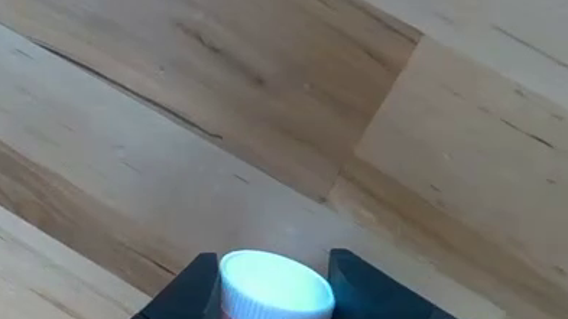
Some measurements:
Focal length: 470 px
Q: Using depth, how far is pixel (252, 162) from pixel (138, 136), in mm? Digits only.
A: 29
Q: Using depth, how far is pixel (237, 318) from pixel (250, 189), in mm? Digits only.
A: 32
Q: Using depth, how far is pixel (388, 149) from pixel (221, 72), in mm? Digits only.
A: 42
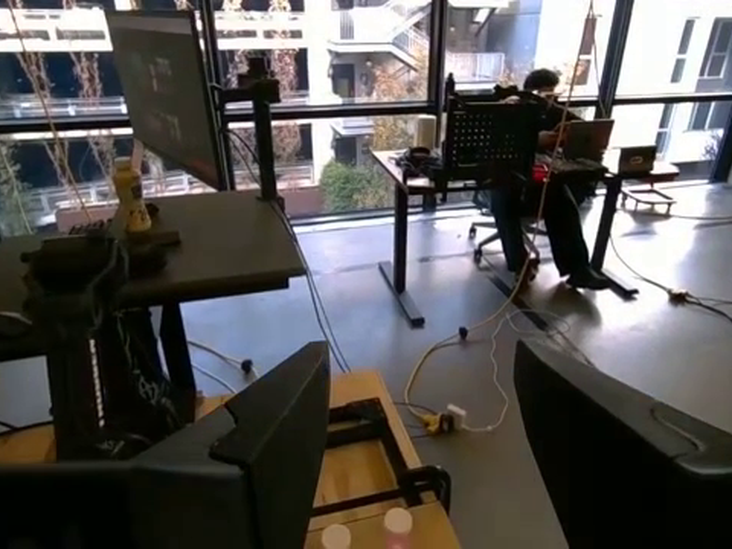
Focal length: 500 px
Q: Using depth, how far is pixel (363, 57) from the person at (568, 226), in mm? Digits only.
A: 1870
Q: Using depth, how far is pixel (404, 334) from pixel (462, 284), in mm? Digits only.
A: 677
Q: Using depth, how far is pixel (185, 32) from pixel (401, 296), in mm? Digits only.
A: 2184
